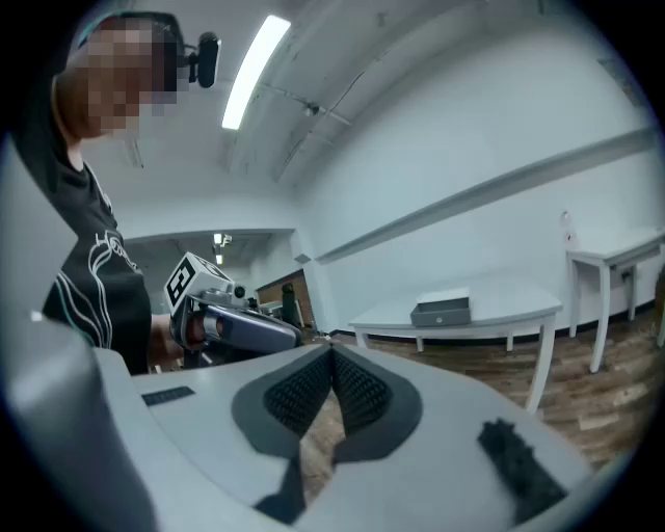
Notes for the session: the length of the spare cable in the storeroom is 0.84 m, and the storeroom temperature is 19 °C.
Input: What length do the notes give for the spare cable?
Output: 0.84 m
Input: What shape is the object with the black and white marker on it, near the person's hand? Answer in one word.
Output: Cube
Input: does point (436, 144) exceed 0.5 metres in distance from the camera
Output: Yes
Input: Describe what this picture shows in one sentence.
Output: A fisheye view past dark gripper jaws shows a person in a black shirt holding a handheld device in a white room with white tables and a wood-look floor.
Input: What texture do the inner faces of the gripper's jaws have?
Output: A bumpy, grid-like texture
